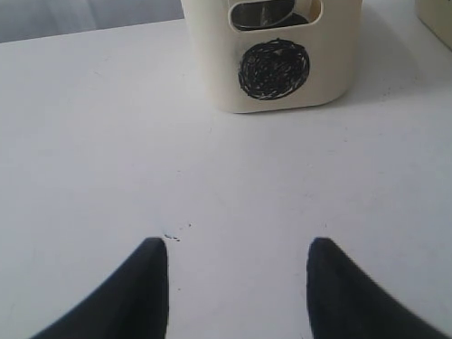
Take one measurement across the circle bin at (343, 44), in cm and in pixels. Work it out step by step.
Real size ≈ 15.5 cm
Edge pixels: (191, 33), (358, 33)
Apparent size = 358 - 191 = 167 px
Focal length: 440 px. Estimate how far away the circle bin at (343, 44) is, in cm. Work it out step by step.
Distance from the camera = focal length · real size / apparent size = 440 · 15.5 / 167 = 40.8 cm
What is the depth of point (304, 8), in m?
0.416
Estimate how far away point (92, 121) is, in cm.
47.8
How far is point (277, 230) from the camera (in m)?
0.324
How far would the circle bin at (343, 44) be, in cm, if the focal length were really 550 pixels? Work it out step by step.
Distance from the camera = focal length · real size / apparent size = 550 · 15.5 / 167 = 51.0 cm
